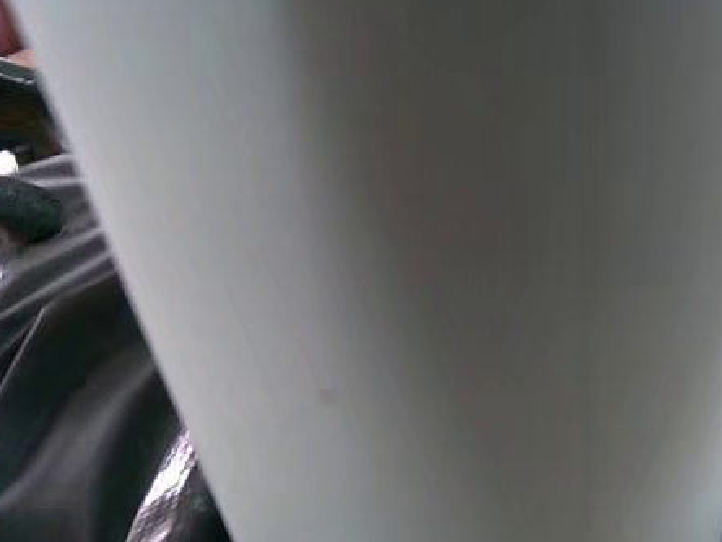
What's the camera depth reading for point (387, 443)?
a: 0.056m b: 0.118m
a
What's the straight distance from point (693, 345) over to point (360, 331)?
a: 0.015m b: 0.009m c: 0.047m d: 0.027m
d
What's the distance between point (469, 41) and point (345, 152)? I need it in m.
0.011m
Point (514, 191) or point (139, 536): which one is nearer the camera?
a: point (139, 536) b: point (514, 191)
b
